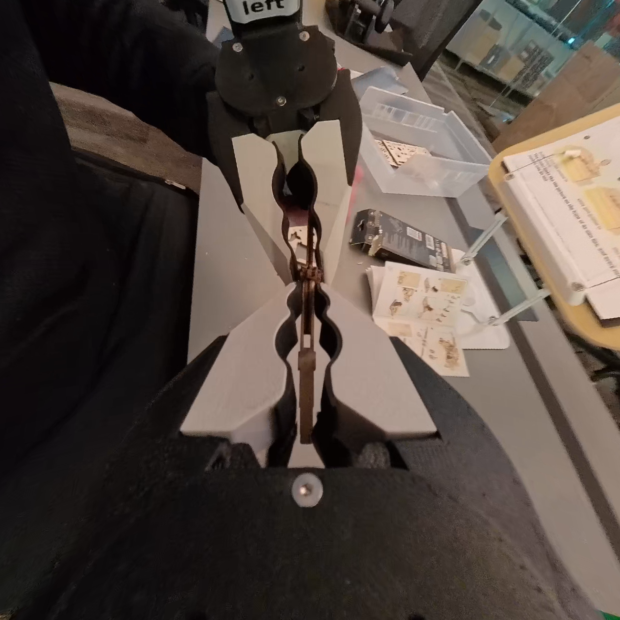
Question: Range to the spot at (318,239), in cm?
Answer: About 14.9 cm

Question: Range to the spot at (44,109), in cm?
Answer: About 18.4 cm

Question: Range to the spot at (301,302), in cm?
Answer: About 13.0 cm

